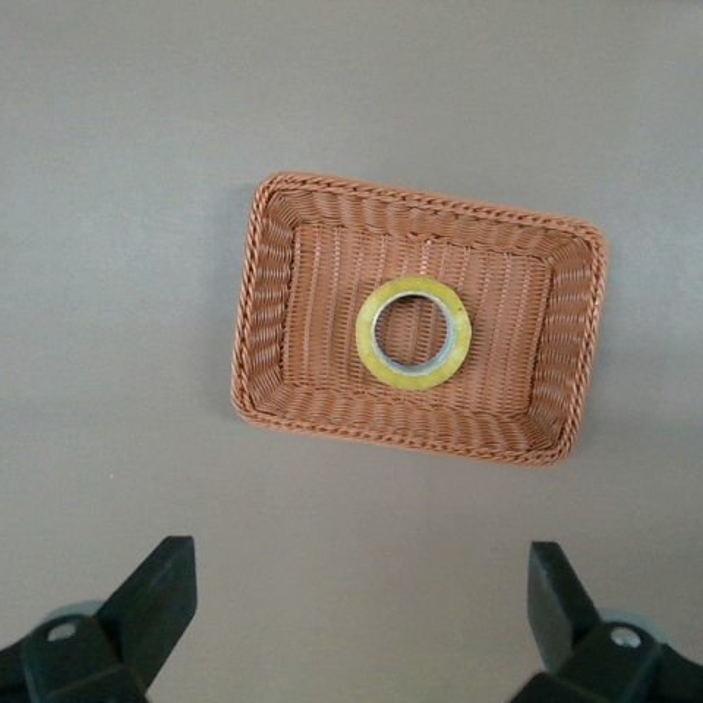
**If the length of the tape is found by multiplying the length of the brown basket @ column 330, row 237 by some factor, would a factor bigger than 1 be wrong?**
Yes.

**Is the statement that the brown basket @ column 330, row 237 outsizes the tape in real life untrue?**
No.

